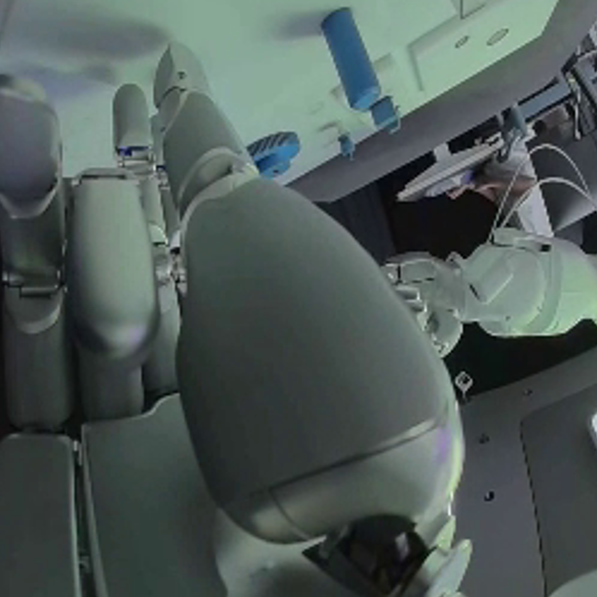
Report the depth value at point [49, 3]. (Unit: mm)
60mm
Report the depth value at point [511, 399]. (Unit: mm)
2579mm
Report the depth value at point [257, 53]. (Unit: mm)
136mm
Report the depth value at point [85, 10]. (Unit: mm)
70mm
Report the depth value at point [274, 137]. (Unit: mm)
259mm
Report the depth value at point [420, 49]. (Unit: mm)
198mm
